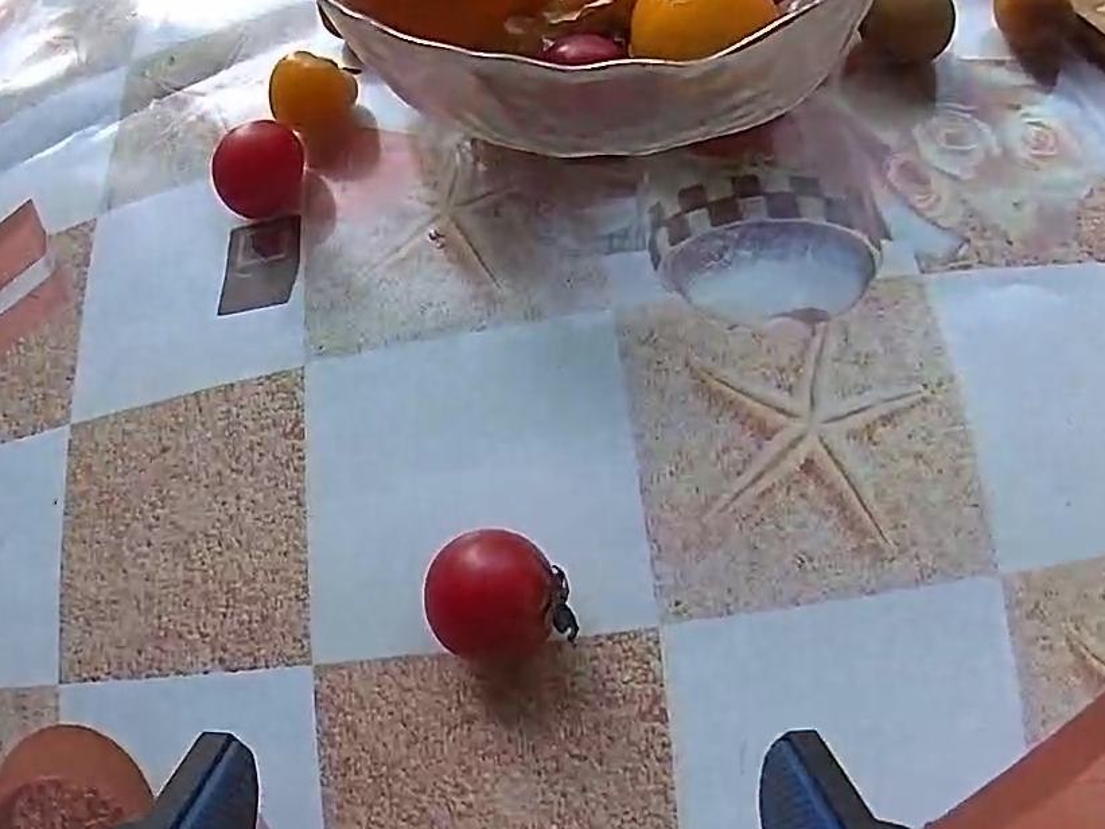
> I'd like the distance from the camera to the red tomato located at (260, 155). Round it.
17 centimeters
> The red fruit located at (493, 592): how wide? Round it.
2 centimeters
> Work out how far the red fruit located at (493, 592) is from the camera's viewpoint. Round it.
13 centimeters
